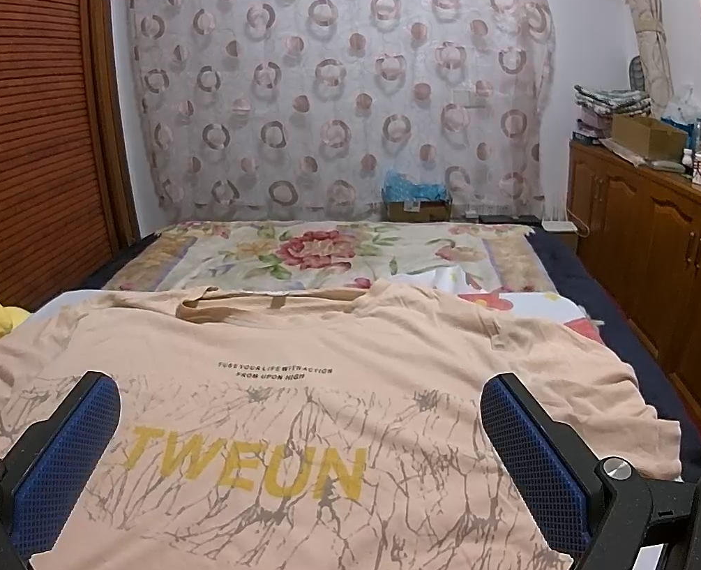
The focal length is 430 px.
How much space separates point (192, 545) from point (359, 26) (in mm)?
2112

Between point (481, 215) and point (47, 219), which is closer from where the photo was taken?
point (47, 219)

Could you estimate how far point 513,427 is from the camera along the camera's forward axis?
0.098m

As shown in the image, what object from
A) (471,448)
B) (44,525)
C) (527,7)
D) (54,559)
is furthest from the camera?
(527,7)

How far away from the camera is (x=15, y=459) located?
2.50 inches

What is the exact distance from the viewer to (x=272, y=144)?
6.880 ft

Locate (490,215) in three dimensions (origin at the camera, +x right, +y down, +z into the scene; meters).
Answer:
(0.715, -0.342, 2.125)

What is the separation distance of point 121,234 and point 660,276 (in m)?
1.944

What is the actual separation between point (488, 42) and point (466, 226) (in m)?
1.005

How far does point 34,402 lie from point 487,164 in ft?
6.933

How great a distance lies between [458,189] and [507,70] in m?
0.656

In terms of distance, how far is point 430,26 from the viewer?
1799 millimetres

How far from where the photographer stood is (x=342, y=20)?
71.16 inches

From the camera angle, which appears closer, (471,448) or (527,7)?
(471,448)

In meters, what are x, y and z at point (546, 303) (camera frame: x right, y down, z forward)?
(0.231, 0.024, 0.480)

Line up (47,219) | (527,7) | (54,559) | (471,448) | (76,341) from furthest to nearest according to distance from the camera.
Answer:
(527,7)
(47,219)
(76,341)
(471,448)
(54,559)

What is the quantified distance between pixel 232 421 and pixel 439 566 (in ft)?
0.661

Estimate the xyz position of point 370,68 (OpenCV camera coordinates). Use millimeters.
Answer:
(115, -1027, 1916)

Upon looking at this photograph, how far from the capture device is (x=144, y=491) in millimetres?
264

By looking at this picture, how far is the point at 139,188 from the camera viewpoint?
220.6 cm

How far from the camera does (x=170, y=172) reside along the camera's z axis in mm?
2183

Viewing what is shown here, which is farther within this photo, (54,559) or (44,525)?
(54,559)

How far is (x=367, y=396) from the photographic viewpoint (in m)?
0.362
